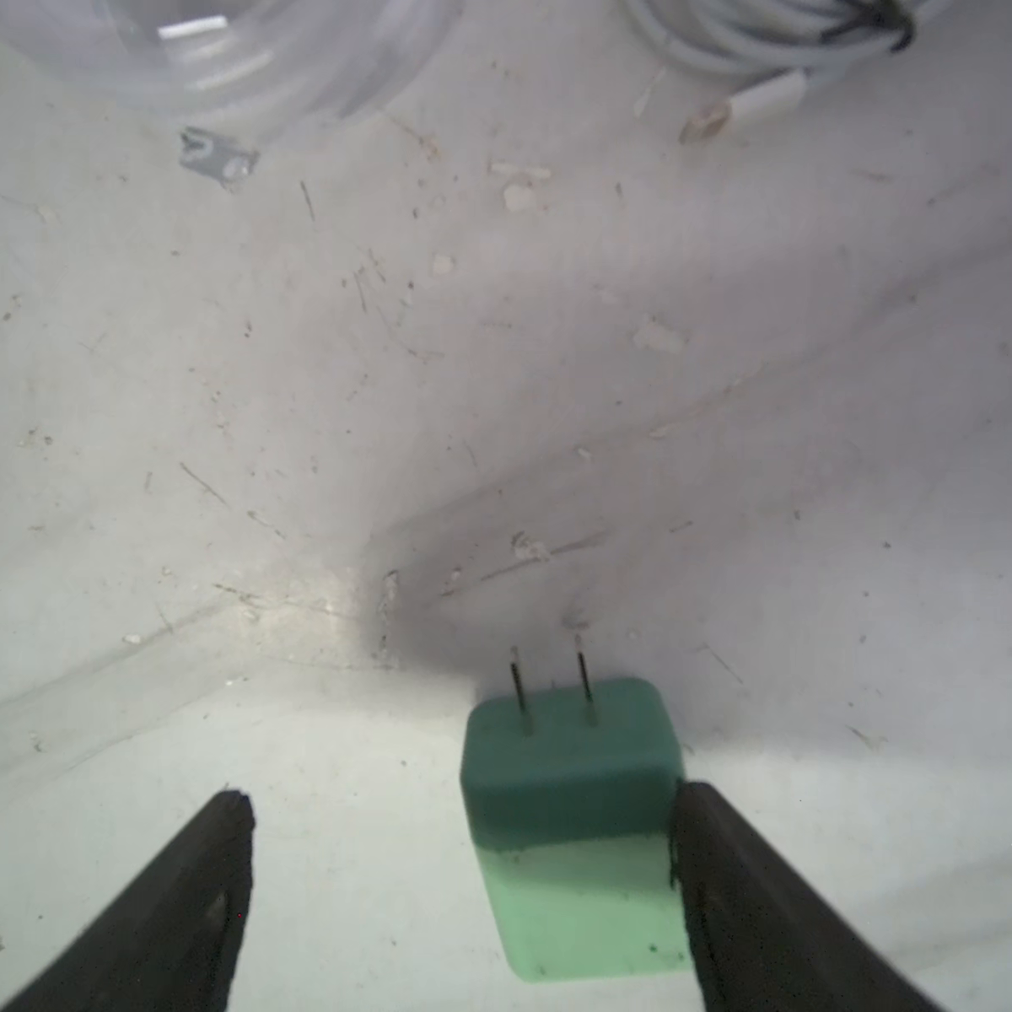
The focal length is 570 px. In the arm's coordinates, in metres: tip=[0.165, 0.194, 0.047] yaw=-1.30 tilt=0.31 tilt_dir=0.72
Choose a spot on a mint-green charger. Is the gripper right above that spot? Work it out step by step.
Mint-green charger: pixel (578, 815)
Spot straight below the gripper: (468, 773)
Gap right in the image: about 0.021 m
Gap up in the image: about -0.004 m
Image right, in the arm's axes = (cos(yaw), sin(yaw)) = (cos(-1.30), sin(-1.30)) = (0.267, -0.964)
Image up, in the arm's axes = (-sin(yaw), cos(yaw)) = (0.964, 0.267)
Move = gap right * image right + gap up * image up = 0.021 * (0.267, -0.964) + (-0.004) * (0.964, 0.267) = (0.002, -0.021) m
New position = tip + move = (0.165, 0.194) + (0.002, -0.021) = (0.167, 0.173) m
Distance to move = sqrt(0.002^2 + (-0.021)^2) = 0.021 m
Lined up (within 0.02 m)? 0.021 >= 0.02, so no
